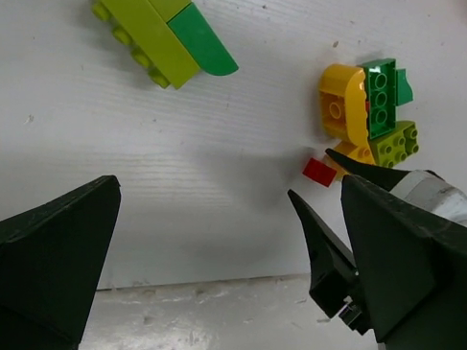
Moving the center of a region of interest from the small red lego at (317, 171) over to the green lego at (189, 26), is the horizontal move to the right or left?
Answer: Left.
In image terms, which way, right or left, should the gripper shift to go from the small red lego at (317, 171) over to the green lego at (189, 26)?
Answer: Left.
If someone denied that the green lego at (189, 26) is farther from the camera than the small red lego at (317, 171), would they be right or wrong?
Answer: Right.
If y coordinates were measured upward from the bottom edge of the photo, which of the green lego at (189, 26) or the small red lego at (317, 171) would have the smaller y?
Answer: The small red lego.
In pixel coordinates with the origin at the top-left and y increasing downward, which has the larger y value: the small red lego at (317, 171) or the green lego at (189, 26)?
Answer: The small red lego.
